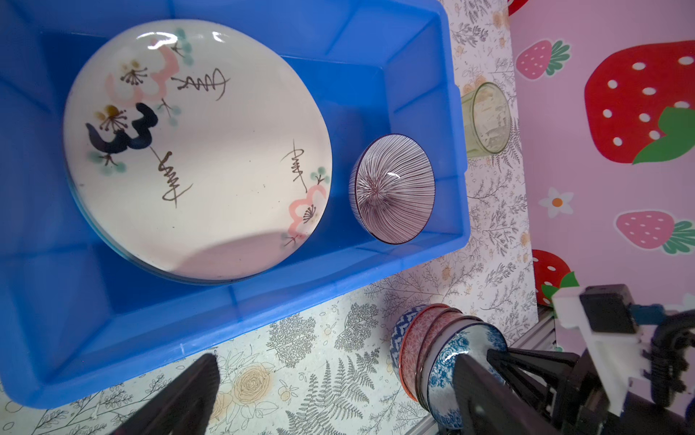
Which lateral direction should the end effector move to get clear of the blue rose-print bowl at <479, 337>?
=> Left.
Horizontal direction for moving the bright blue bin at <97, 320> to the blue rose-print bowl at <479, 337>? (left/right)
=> Right.
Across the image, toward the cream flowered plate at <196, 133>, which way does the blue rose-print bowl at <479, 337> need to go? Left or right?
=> Left.
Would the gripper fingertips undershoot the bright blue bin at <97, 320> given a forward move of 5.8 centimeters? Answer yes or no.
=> Yes.
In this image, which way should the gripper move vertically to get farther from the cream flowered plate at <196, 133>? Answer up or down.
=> Down.
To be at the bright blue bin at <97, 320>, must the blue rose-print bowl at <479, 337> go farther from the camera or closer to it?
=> Closer.
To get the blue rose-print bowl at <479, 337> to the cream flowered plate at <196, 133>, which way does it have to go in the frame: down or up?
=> Up.
